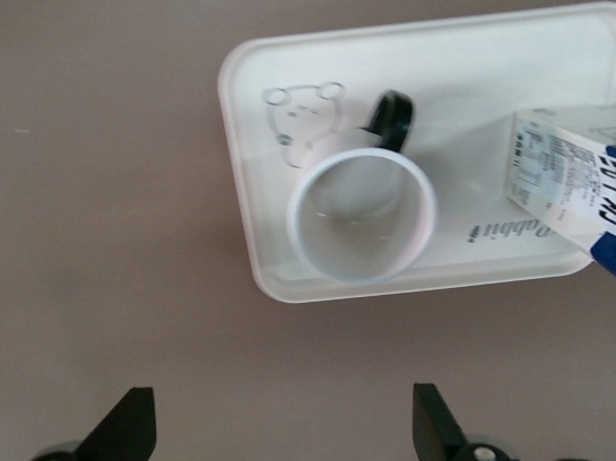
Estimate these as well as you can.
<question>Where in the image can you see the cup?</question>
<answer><362, 214></answer>
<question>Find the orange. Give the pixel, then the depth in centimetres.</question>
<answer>orange not visible</answer>
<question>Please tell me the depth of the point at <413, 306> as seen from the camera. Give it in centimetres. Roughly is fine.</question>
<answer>41 centimetres</answer>
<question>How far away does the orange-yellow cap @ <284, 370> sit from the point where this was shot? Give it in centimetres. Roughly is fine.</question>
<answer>can't see any orange-yellow cap</answer>
